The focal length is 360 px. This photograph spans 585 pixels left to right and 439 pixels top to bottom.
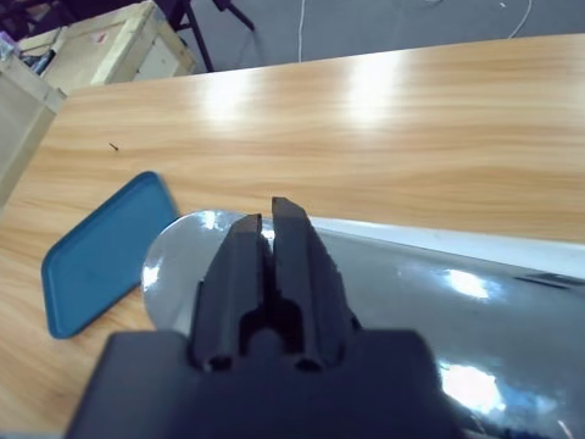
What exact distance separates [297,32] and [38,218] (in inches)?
63.71

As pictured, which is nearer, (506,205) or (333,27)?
(506,205)

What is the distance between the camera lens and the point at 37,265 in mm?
553

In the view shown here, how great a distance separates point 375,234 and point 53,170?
729 millimetres

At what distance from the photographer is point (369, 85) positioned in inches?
18.16

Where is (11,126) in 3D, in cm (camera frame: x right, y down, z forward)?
(-71.8, -24.0, 88.9)

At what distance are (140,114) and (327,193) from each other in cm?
40.7

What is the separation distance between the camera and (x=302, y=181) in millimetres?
432

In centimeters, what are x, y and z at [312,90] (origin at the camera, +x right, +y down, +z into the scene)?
(2.6, -16.9, 49.4)

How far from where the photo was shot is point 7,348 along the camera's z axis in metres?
0.494

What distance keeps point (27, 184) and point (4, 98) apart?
1.187 ft

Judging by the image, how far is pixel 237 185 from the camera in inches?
18.37

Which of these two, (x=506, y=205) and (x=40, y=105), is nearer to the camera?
(x=506, y=205)

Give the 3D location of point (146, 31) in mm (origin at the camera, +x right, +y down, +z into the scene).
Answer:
(-482, -622, 1209)

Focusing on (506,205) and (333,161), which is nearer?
(506,205)

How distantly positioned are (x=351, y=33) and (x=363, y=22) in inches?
2.89

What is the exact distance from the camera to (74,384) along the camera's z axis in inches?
16.39

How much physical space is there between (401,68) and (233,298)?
449 mm

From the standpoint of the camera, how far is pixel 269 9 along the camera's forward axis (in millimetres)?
2048

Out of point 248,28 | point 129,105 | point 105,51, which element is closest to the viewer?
point 129,105

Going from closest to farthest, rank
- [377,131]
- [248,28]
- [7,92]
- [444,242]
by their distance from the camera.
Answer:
[444,242] < [377,131] < [7,92] < [248,28]

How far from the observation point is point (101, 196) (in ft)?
1.861

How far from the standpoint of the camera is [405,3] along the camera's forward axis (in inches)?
65.59
